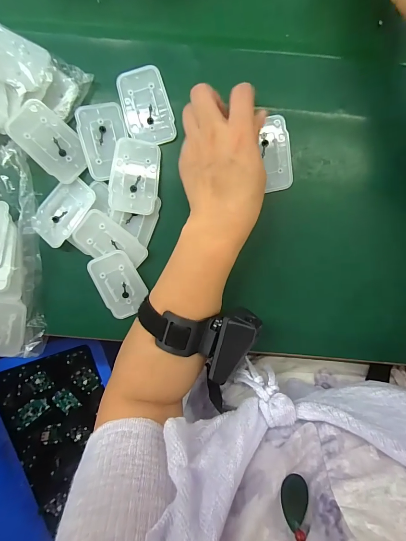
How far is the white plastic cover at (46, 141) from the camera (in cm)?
27.3
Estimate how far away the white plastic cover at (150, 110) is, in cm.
28.3
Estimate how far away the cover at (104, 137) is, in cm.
28.2
